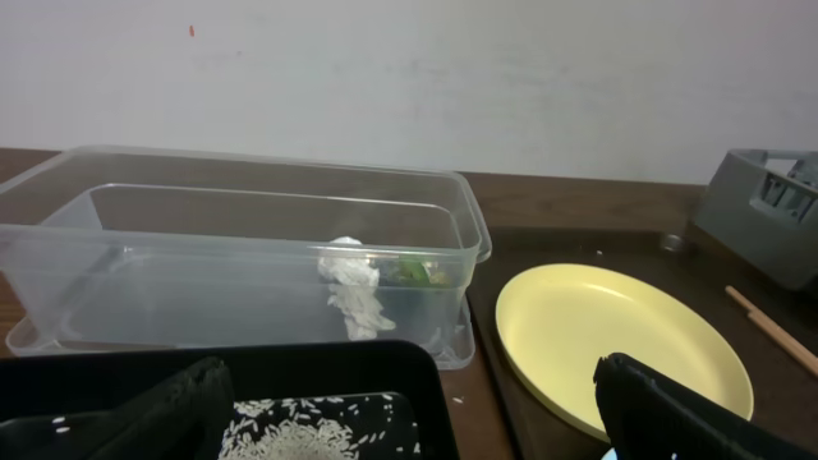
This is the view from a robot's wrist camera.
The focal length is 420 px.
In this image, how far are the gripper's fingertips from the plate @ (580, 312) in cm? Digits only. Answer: 31.2
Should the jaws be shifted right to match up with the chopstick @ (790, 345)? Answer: Yes
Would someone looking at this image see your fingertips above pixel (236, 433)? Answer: Yes
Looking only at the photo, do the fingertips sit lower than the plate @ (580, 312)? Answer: Yes
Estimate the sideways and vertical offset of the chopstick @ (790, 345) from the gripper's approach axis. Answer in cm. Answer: 32.5 to the right / 17.2 down
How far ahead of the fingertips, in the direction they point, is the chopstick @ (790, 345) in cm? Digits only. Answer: 20.4
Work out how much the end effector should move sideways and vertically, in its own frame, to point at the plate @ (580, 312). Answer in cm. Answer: 14.9 to the right / 15.4 down
